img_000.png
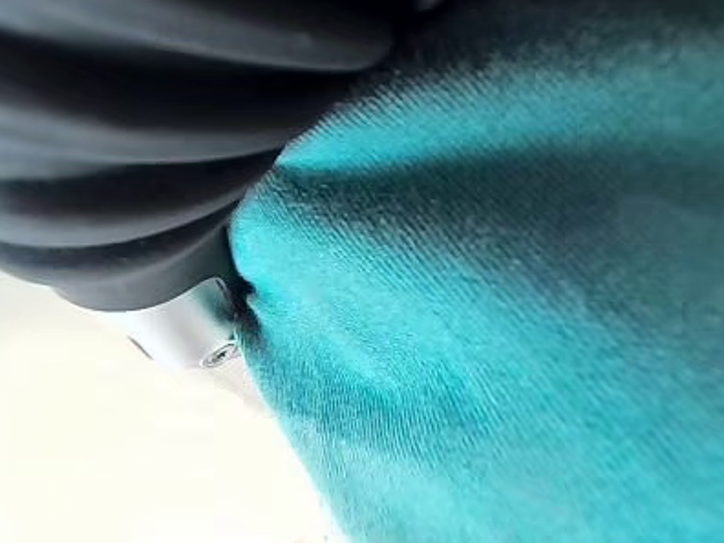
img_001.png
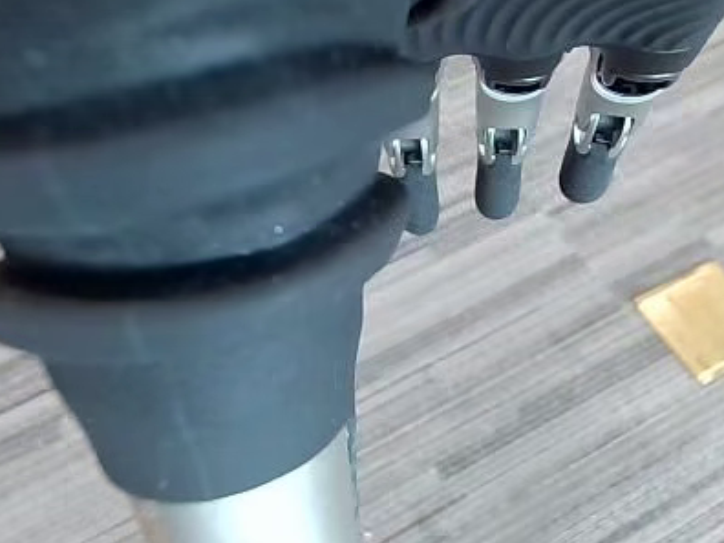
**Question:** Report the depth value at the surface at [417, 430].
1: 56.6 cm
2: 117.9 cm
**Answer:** 1: 56.6 cm

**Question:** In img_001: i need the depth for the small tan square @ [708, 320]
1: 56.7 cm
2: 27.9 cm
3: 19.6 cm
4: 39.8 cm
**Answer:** 1: 56.7 cm

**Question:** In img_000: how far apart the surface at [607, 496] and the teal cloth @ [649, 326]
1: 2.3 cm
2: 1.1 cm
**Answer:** 1: 2.3 cm

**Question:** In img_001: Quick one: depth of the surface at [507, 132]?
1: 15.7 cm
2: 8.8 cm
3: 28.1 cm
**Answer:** 1: 15.7 cm

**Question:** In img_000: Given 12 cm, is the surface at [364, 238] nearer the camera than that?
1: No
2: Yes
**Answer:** 2: Yes

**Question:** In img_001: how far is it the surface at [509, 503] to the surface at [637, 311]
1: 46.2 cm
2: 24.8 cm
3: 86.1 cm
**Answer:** 2: 24.8 cm

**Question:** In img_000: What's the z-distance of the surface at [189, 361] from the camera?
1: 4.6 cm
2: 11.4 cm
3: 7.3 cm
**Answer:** 2: 11.4 cm

